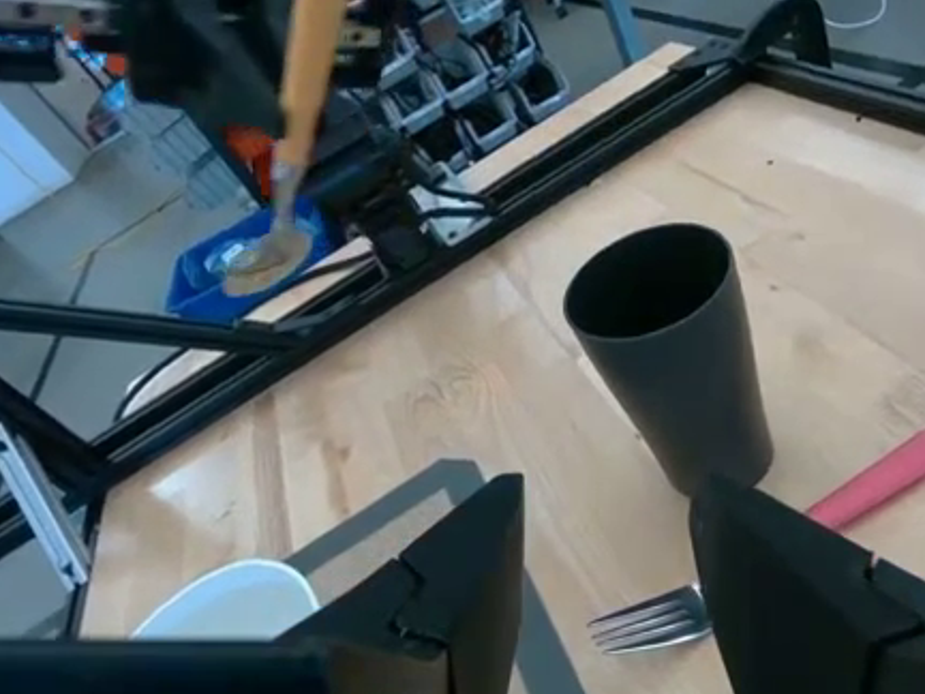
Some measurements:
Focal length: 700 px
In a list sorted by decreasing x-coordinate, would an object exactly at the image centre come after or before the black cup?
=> after
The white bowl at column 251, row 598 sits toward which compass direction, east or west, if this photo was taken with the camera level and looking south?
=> east
